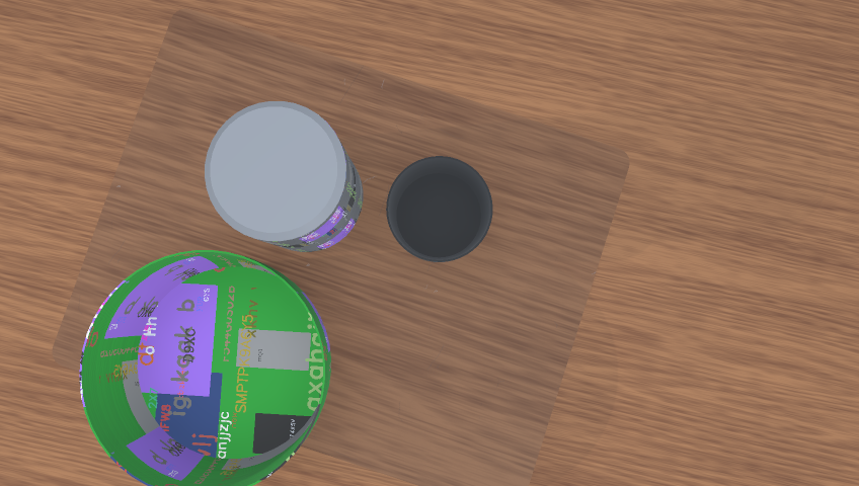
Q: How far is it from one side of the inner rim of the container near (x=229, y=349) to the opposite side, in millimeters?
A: 135
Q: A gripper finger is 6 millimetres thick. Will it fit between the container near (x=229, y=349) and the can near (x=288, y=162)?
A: Yes
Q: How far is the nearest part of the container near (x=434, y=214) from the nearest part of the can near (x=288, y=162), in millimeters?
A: 18
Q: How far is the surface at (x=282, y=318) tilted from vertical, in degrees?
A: 90
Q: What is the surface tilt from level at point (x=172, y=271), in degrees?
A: 84
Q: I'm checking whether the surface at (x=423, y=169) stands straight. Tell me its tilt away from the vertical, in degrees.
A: 6
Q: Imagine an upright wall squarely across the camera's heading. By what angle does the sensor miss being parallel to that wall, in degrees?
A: 86
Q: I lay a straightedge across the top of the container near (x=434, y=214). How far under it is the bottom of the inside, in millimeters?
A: 38
